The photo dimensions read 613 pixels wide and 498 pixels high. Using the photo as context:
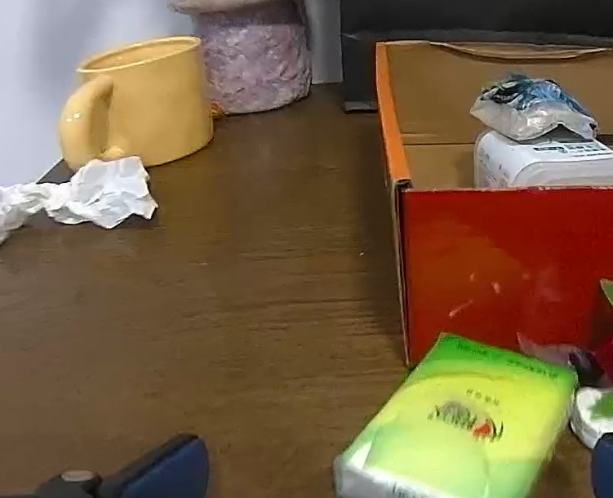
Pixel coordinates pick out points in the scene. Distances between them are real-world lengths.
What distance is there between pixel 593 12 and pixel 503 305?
356mm

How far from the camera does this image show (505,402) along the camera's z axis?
0.557 ft

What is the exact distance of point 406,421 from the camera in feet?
0.553

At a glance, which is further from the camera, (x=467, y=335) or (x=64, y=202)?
(x=64, y=202)

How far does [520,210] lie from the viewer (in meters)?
0.177

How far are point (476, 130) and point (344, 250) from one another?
0.160 metres

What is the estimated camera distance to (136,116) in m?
0.414

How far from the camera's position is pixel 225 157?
1.415 ft

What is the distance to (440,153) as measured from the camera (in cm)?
39.1

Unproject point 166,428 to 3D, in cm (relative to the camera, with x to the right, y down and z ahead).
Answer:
(-5.2, 6.3, 21.0)

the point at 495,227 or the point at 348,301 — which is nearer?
the point at 495,227

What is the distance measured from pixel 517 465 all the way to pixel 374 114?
37.0 cm

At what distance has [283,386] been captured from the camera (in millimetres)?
222

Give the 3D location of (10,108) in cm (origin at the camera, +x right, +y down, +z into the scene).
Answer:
(-36.0, -17.0, 66.0)

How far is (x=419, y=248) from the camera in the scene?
0.188m

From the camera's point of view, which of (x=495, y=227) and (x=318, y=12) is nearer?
(x=495, y=227)

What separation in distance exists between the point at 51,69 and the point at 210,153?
0.324m
